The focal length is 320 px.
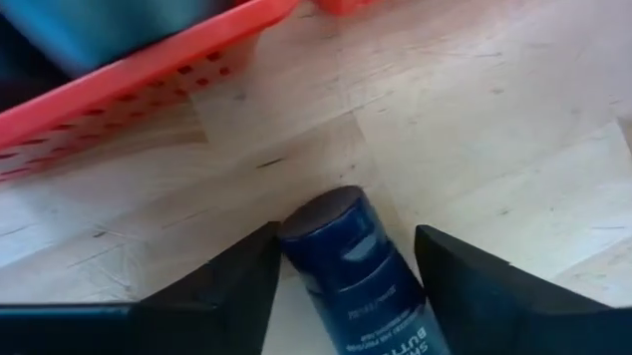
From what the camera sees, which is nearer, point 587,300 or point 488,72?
point 587,300

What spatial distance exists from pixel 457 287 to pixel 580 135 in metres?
0.082

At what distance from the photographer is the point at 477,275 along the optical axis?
7.1 cm

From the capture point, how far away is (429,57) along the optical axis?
109 mm

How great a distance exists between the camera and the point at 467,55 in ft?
0.362

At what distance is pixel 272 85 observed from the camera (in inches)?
4.10

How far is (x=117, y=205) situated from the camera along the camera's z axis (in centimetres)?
10.0

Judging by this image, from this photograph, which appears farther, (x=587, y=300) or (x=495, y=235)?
(x=495, y=235)

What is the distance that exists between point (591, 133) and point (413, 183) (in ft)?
0.227

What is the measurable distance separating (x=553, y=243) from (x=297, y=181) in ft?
0.314

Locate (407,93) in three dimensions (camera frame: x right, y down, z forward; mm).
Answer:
(31, -28, 109)

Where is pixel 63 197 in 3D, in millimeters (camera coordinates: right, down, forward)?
(-77, 6, 98)

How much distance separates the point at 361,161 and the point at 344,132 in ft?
0.037

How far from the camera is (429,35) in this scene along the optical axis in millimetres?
109

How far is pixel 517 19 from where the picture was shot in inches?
4.37

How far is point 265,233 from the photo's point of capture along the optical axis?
0.095 meters

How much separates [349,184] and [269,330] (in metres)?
0.056

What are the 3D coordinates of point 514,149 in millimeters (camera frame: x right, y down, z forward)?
(70, -10, 113)

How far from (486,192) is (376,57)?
6.1 centimetres

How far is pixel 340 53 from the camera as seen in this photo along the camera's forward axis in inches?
4.18
